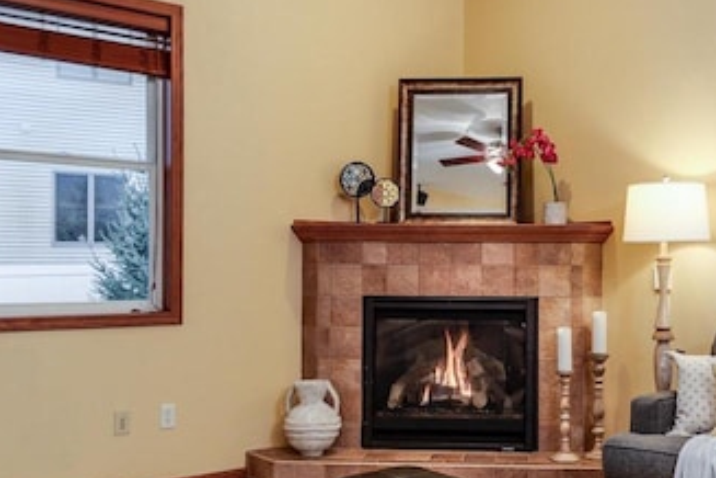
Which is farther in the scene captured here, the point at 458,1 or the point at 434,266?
the point at 458,1

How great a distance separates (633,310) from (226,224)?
2.12m

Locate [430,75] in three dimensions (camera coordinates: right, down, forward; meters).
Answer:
(0.45, -0.99, 5.27)

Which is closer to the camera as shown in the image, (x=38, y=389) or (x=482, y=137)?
(x=38, y=389)

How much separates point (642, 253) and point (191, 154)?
231 cm

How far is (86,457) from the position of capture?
13.4ft

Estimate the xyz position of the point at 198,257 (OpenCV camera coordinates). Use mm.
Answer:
(-777, 96, 4410)

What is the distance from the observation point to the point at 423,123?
4.96 m

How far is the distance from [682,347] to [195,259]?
2.42 metres

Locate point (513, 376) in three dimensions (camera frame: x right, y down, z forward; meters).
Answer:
(0.82, 0.72, 4.47)

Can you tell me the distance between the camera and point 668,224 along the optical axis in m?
3.67

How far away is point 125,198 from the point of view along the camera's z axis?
4361mm

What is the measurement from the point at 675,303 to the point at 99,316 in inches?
107

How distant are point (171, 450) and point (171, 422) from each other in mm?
139

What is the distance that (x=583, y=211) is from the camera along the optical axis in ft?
15.1

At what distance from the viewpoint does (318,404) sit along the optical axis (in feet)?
14.5

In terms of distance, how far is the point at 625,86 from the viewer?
14.3ft

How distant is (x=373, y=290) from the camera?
4.57 metres

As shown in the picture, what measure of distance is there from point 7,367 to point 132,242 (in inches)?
31.9

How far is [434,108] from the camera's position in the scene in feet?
16.3
